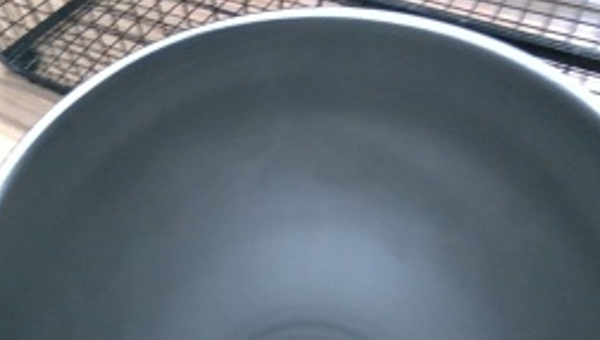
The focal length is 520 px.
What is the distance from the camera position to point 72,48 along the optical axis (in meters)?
0.303

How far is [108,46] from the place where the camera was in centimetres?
29.9

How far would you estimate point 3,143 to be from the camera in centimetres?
25.5

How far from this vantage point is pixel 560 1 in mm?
310

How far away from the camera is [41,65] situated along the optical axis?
0.292 m

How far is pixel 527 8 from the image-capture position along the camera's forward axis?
0.305 meters

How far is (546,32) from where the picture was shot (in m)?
0.292

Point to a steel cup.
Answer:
[346, 248]

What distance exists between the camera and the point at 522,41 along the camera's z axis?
12.4 cm
